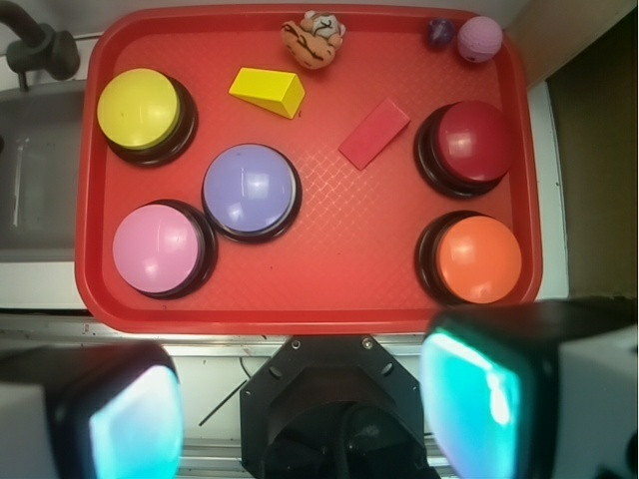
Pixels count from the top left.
<question>How far off is the spot at pixel (269, 245) from whoever took this picture? Roughly is fine. Say it as you would aloud.</question>
<answer>Twenty-nine centimetres</answer>
<question>small matte yellow wedge visible? Return a boolean.</question>
<answer>True</answer>
<question>Let me know the depth of the spot at pixel (445, 246). Roughly is fine. Say it as you would aloud.</question>
<answer>Twenty-six centimetres</answer>
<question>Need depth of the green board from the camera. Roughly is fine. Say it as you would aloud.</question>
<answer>Green board not visible</answer>
